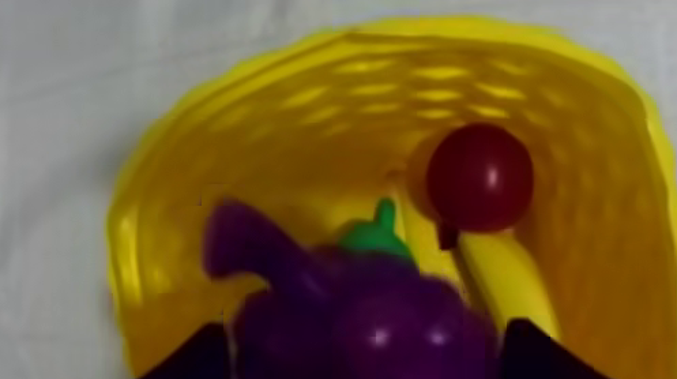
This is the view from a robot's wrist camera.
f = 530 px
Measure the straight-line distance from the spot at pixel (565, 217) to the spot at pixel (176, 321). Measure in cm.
16.2
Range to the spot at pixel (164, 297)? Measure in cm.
17.8
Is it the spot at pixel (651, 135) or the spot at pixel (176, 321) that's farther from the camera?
spot at pixel (176, 321)
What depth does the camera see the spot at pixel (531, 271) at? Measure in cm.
21.8
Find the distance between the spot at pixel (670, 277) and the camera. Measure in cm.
14.4
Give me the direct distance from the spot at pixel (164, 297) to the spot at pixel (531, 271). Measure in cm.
15.2
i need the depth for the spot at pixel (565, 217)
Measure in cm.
21.0
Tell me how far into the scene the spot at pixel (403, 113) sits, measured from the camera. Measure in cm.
22.1
